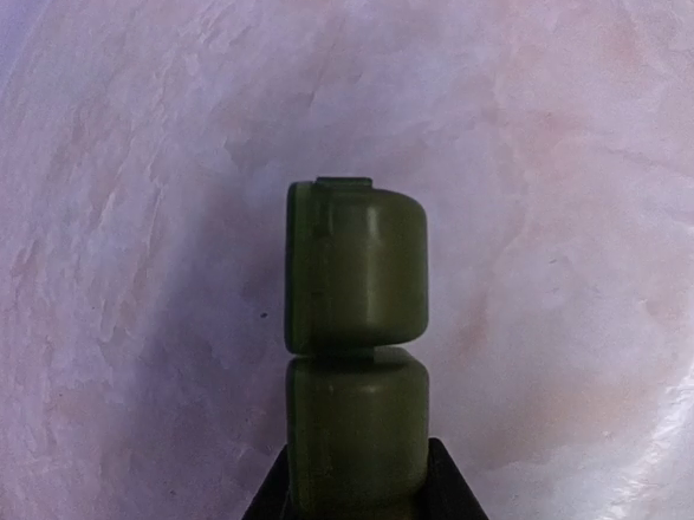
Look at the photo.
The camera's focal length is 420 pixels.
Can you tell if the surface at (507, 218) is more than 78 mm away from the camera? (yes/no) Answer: Yes.
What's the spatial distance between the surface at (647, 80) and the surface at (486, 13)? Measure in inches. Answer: The distance of the surface at (647, 80) from the surface at (486, 13) is about 2.3 in.
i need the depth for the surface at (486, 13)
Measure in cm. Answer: In this image, the depth of the surface at (486, 13) is roughly 12.0 cm.
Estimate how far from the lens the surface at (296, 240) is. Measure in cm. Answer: From where the picture was taken, the surface at (296, 240) is about 6.6 cm away.
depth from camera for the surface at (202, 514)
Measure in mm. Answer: The estimated depth of the surface at (202, 514) from the camera is 138 mm.
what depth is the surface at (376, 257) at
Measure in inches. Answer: The surface at (376, 257) is at a depth of 2.5 in.
